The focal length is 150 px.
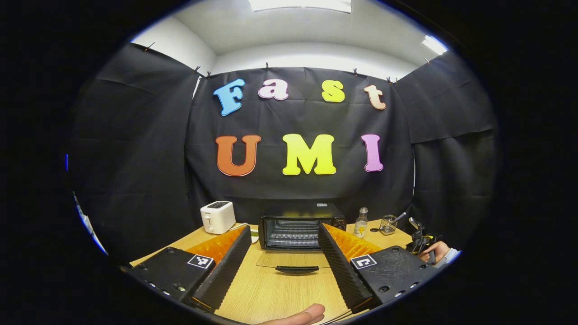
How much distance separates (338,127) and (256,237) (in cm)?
90.1

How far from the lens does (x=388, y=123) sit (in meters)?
0.855

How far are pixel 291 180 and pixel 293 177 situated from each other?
0.085 feet

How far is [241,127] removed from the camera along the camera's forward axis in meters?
0.895

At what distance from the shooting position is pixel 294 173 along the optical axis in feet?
2.888

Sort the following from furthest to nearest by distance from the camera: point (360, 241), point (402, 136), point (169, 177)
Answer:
point (402, 136), point (169, 177), point (360, 241)

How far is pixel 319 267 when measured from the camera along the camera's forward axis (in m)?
0.368

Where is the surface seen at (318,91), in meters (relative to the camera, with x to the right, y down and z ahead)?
(0.234, -0.623, 0.931)

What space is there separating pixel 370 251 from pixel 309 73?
125.9 centimetres

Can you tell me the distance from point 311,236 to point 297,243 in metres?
0.077

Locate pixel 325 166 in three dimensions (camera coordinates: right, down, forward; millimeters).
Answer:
(236, 7, 870)

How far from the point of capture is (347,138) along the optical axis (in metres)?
0.883

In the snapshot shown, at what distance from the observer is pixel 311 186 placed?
2.816 ft

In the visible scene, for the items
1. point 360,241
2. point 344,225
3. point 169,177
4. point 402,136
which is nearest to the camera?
point 360,241

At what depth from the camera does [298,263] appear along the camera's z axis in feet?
1.315

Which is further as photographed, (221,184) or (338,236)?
(221,184)

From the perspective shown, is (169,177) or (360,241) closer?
(360,241)

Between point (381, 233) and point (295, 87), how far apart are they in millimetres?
1184

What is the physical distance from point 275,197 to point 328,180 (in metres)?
0.343

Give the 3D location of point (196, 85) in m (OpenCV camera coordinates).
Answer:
(-0.728, -0.726, 0.812)

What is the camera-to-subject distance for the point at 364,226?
50.7 centimetres

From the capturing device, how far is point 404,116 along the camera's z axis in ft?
2.724

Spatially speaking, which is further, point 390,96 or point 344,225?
point 390,96
